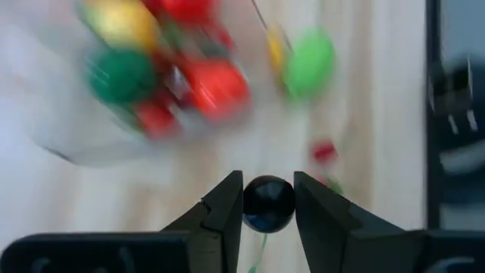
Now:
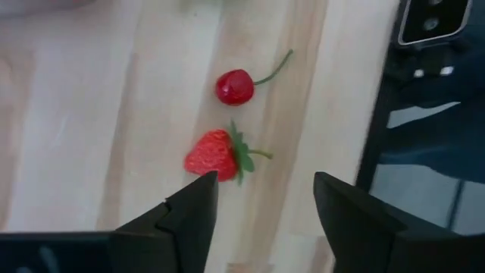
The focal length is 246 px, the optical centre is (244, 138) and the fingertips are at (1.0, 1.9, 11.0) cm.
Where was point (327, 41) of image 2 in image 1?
[378, 118]
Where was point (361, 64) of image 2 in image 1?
[407, 130]
